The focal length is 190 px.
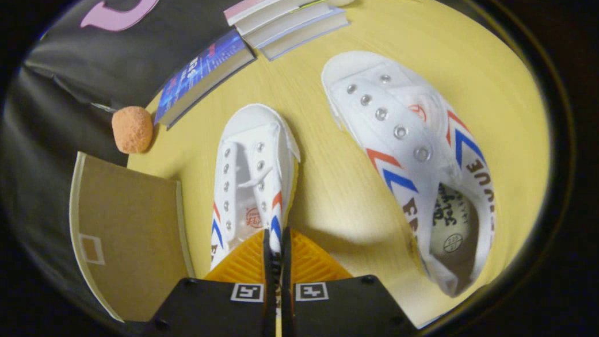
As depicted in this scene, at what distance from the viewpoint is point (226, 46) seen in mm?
271

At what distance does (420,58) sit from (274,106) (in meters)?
0.201

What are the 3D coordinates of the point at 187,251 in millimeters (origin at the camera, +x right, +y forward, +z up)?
(-161, 218, -145)

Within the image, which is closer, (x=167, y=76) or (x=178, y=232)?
(x=178, y=232)

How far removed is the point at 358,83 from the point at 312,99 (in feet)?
0.253

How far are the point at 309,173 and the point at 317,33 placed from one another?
10.10 inches

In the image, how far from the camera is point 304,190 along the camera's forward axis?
17.8 cm

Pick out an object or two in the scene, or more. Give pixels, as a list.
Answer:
- small white canvas shoe (251, 177)

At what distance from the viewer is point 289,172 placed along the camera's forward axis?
0.150 meters

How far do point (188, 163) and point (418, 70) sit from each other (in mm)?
360

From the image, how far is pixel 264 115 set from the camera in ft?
0.577

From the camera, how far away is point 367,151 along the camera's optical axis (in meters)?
0.122

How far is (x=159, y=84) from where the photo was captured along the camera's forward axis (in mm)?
504

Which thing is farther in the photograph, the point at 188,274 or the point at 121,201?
the point at 188,274

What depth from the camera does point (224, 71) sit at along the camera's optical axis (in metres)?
0.273

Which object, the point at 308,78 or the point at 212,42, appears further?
the point at 212,42

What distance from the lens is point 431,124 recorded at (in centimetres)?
9.7

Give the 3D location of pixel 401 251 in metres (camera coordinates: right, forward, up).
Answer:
(0.087, 0.126, -0.079)
